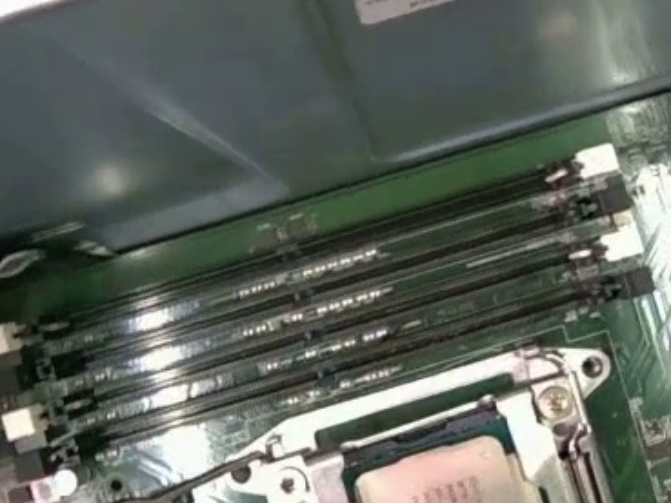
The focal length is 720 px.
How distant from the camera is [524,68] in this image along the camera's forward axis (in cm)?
12.6

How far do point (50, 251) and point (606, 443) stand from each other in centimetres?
14.7

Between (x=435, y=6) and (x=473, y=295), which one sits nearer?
(x=435, y=6)

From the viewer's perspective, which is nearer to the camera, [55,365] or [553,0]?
[553,0]

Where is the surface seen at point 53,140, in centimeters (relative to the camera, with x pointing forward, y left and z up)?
(10.6, 3.9, 1.5)

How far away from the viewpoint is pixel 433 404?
0.182m

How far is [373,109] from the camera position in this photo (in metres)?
0.129

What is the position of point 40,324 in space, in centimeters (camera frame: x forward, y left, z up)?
(18.6, 7.1, -1.8)

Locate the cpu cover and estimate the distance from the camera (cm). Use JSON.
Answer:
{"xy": [564, 443], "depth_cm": 17.6}

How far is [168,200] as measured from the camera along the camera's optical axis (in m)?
0.167

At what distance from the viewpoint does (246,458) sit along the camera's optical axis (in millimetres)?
183

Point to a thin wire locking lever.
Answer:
(122, 502)

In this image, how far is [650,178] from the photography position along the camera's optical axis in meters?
0.180

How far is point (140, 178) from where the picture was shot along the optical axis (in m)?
0.141

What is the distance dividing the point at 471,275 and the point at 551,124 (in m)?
0.044

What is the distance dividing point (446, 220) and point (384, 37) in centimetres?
9.4

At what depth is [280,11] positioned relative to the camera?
7.8cm

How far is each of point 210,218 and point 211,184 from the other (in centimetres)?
3.2
